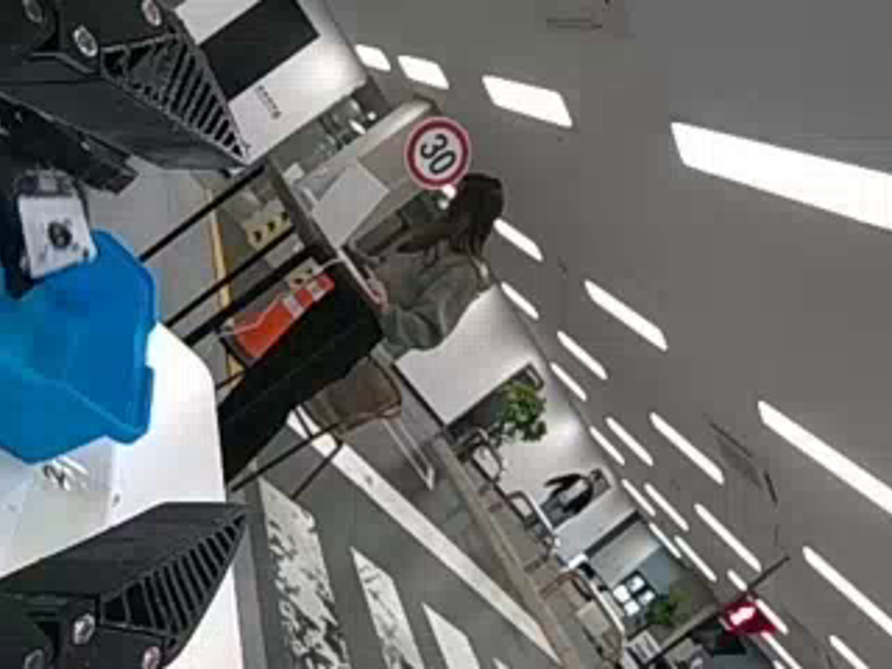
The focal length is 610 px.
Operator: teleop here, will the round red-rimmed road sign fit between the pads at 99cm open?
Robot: Yes
